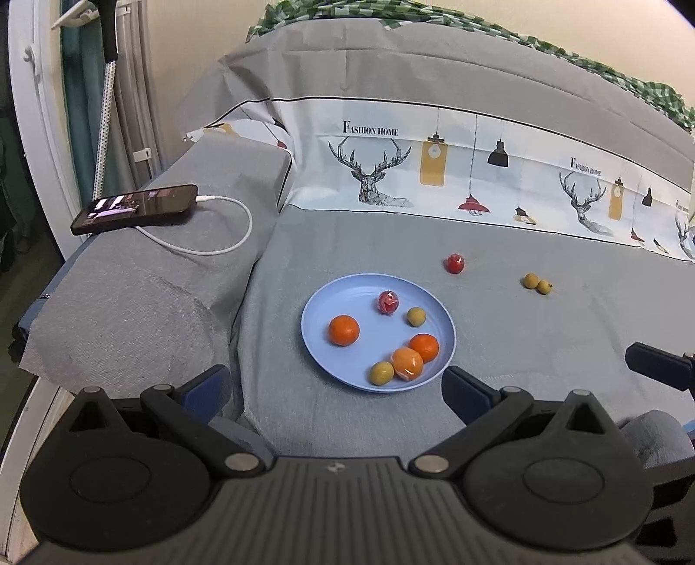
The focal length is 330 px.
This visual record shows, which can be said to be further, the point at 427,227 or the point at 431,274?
the point at 427,227

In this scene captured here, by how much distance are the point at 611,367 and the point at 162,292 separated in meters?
0.616

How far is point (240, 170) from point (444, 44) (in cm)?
56.2

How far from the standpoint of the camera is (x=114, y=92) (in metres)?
0.532

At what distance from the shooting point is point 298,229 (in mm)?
601

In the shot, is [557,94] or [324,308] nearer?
[324,308]

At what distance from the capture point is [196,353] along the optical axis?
26.8 cm

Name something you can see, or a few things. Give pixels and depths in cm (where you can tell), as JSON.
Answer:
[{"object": "phone", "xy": [134, 208], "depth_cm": 30.8}, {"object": "light blue plate", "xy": [343, 286], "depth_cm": 46.2}, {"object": "wrapped red fruit", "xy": [387, 302], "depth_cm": 43.1}, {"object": "white charging cable", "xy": [211, 253]}, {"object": "wrapped orange fruit", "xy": [408, 363], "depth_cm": 35.3}]

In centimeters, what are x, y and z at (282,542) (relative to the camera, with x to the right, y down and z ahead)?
(-0.9, 4.0, 3.9)

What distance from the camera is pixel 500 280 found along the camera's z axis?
522mm

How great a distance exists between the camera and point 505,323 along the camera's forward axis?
446mm

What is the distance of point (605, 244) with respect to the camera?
63.2 centimetres

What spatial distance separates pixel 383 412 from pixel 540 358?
0.249 meters

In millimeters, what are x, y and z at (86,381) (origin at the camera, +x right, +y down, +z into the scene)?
(-192, 70, 183)

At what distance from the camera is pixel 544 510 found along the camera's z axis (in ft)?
0.129

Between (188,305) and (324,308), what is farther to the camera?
(324,308)

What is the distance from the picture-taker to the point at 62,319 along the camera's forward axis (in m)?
0.198

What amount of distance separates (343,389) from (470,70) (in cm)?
72.9
